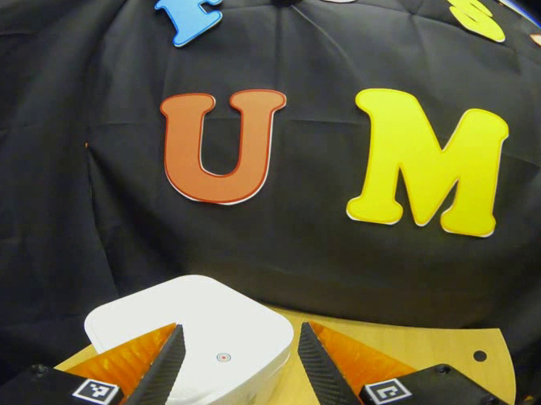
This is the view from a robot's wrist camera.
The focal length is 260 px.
Estimate the true distance between the surface at x=408, y=193 and the wooden desk at x=426, y=353. Reply in plain English. -> Approximately 505 millimeters.
What is the depth value of the surface at x=307, y=147? Reply in plain English. -> Maybe 494 millimeters.
If I'm looking through this camera, how far away is the wooden desk at x=426, y=353? Reply in plain English. -> The wooden desk at x=426, y=353 sits about 487 millimeters away.
Under 220 millimeters from the camera, the surface at x=408, y=193? -> No
Work out how far the surface at x=311, y=205 is from the surface at x=369, y=259. Reply in plain English. -> Just about 173 millimeters.
Guess how far the surface at x=446, y=201 is from the lens. Reply in plain English. -> 422 millimeters or so.
What depth does the camera see the surface at x=220, y=73 at? Reply in plain English. -> Maybe 530 millimeters.
Would you say the surface at x=353, y=188 sits under 1000 millimeters away from the camera? -> Yes
